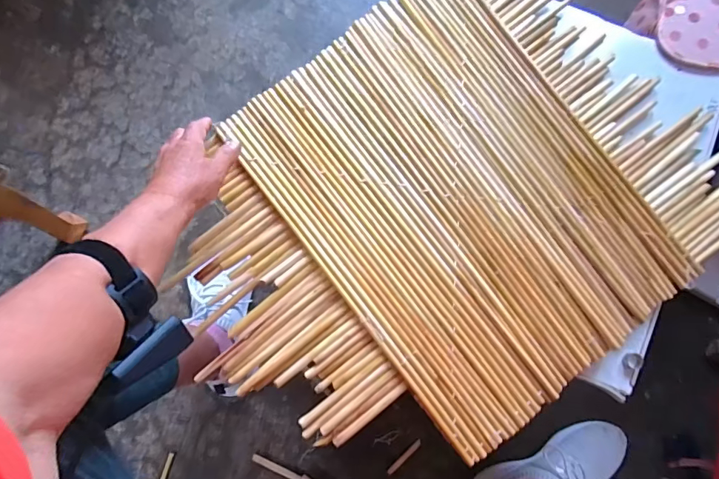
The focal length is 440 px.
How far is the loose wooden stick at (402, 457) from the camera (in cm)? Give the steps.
Endpoints: (421, 440), (387, 475)
Physical size ≈ 7.8 cm
Size in pixels = √((421 - 387)² + (475 - 440)²) = 49 px
Distance = focal length × physical size / size in pixels = 440 × 7.8 / 49 = 70.0 cm
